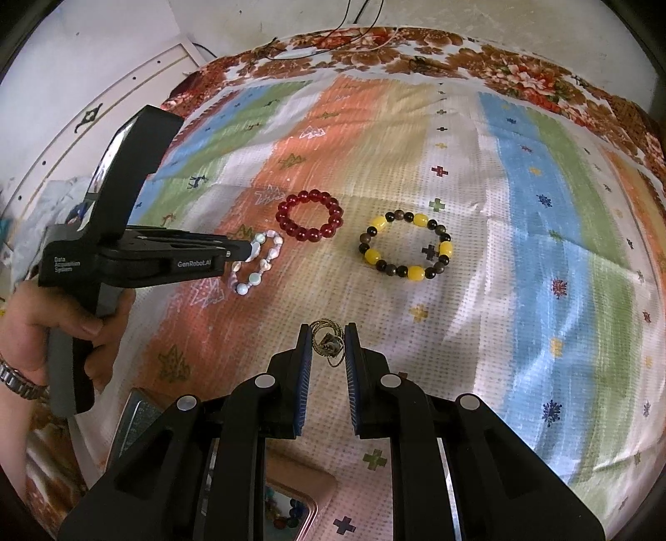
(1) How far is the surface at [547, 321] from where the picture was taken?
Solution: 6.4 in.
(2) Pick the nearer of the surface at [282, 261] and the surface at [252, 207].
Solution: The surface at [282, 261].
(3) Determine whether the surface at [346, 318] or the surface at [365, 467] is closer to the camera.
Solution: The surface at [365, 467].
